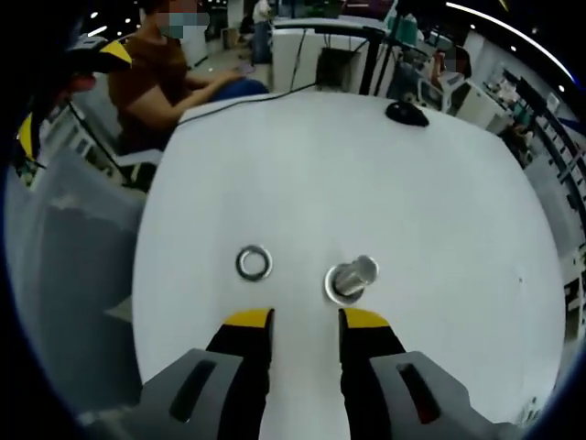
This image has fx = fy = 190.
What is the Euclidean distance between the washer at (253,262) and the bolt at (352,278), in metres? -> 0.099 metres.
What is the Euclidean distance between pixel (259,329) and pixel (166,356), in metres? -> 0.151 metres.
What is the Euclidean distance between pixel (135,247) and pixel (281,131), in metres? -> 0.274 metres.
